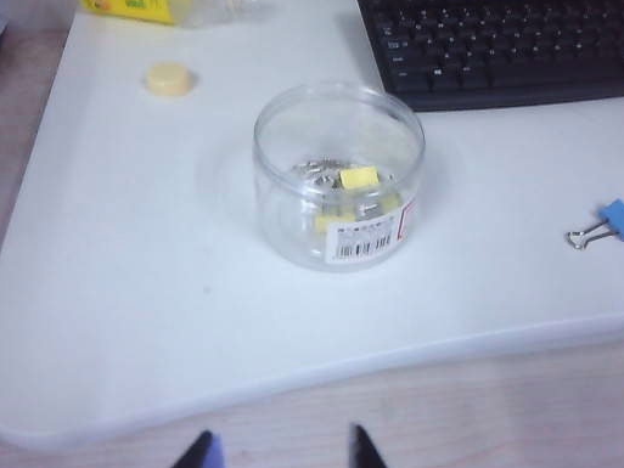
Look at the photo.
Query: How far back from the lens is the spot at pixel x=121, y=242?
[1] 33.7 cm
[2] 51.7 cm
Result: [1] 33.7 cm
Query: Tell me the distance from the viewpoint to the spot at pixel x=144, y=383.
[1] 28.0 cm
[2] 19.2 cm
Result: [1] 28.0 cm
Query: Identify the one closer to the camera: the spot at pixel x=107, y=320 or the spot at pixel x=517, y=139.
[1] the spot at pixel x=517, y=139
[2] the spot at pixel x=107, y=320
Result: [2] the spot at pixel x=107, y=320
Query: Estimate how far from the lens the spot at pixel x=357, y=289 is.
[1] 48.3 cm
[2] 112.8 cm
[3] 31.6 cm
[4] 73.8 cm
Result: [3] 31.6 cm
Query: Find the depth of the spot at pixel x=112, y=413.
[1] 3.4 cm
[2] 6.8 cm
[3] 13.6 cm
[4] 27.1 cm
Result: [4] 27.1 cm
